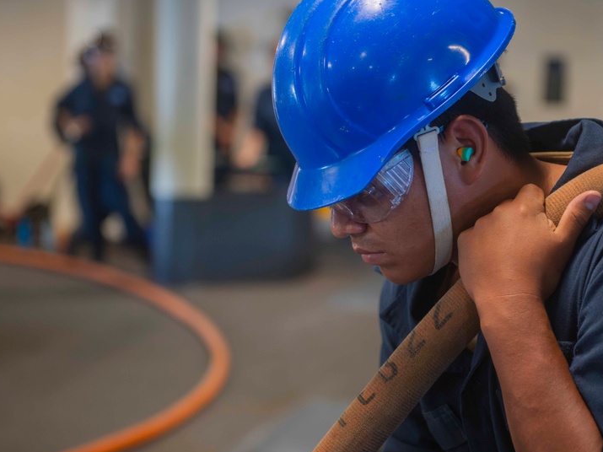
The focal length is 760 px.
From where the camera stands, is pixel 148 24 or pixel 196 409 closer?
pixel 196 409

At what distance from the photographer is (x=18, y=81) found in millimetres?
9656

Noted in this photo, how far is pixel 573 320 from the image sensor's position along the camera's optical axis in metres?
1.08

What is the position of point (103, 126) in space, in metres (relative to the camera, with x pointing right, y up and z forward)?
(-1.91, 0.95, 7.46)

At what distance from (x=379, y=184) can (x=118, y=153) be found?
6.72m

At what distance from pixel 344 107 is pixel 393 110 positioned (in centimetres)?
7

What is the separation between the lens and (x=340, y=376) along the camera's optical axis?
4.65m

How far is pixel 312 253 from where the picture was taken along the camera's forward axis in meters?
7.81

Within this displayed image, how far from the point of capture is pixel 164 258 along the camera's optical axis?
6.81 meters

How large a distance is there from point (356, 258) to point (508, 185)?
7099mm

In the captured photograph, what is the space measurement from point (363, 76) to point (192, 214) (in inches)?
224

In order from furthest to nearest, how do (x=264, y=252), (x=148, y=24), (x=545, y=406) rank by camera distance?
1. (x=148, y=24)
2. (x=264, y=252)
3. (x=545, y=406)

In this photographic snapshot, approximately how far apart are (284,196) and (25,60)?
14.8 ft

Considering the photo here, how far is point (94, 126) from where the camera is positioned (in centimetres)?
741

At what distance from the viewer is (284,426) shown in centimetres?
396

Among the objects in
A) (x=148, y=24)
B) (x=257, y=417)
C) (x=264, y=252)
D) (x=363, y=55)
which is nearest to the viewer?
(x=363, y=55)

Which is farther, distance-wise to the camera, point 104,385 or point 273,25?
point 273,25

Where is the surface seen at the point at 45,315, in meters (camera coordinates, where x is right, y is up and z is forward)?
(-1.97, -0.69, 5.92)

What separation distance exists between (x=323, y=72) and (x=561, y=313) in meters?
0.49

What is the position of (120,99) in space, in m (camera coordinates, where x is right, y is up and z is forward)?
(-1.75, 1.22, 7.46)

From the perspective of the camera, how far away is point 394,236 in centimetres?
120

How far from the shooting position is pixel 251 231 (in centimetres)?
697

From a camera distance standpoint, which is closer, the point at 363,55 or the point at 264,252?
the point at 363,55
